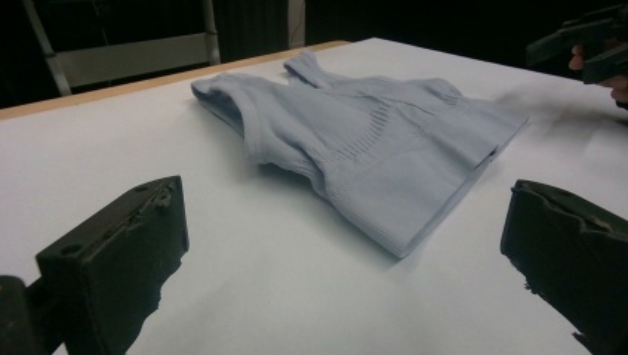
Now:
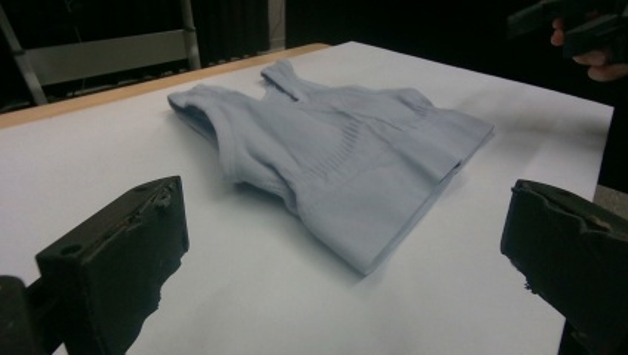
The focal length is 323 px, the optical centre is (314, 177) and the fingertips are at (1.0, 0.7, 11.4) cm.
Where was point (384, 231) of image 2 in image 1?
[418, 214]
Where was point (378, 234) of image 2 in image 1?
[412, 217]
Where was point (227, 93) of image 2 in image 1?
[251, 79]
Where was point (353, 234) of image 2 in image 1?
[386, 216]
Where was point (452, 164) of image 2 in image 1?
[487, 152]
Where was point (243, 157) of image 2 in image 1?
[269, 137]
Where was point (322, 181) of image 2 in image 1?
[351, 162]
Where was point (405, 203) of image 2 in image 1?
[438, 188]
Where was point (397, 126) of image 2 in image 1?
[429, 111]
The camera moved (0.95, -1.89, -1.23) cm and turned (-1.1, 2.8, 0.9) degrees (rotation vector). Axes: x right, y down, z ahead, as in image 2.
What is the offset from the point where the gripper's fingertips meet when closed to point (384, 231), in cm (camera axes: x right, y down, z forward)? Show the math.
In image 1: (418, 214)
Lens distortion: small
Without the rotation = (418, 214) rotated by (1.1, -2.8, -0.9) degrees = (401, 206)
Parallax in y = 206 − 231 = -25 px
Pixels from centre = 206 − 177 = 29 px
Depth = (focal length × move down − pixels from centre × move ahead) / parallax = (323 × (-1.89) − 29 × (-1.23)) / (-25) = (-610.47 − (-35.67)) / (-25) = -574.8 / (-25) = 23.0 cm
Right of the camera = (x − centre x) × depth / focal length = (384 − 314) × 23.0 / 323 = 5.0 cm
Down from the camera = (y − centre y) × depth / focal length = (231 − 177) × 23.0 / 323 = 3.8 cm
From the fingertips = (right, down, depth) − fingertips = (5.0, 3.8, 23.0) − (1.0, 0.7, 11.4) = (4.0, 3.1, 11.6) cm
Between the fingers? no
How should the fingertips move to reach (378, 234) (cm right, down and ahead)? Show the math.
In image 1: (412, 217)
Lens distortion: small
Without the rotation = (412, 217) rotated by (1.1, -2.8, -0.9) degrees = (395, 209)
Parallax in y = 209 − 234 = -25 px
Pixels from centre = 209 − 177 = 32 px
Depth = (focal length × move down − pixels from centre × move ahead) / parallax = (323 × (-1.89) − 32 × (-1.23)) / (-25) = (-610.47 − (-39.36)) / (-25) = -571.11 / (-25) = 22.8 cm
Right of the camera = (x − centre x) × depth / focal length = (378 − 314) × 22.8 / 323 = 4.5 cm
Down from the camera = (y − centre y) × depth / focal length = (234 − 177) × 22.8 / 323 = 4.0 cm
From the fingertips = (right, down, depth) − fingertips = (4.5, 4.0, 22.8) − (1.0, 0.7, 11.4) = (3.5, 3.3, 11.4) cm
Between the fingers? no
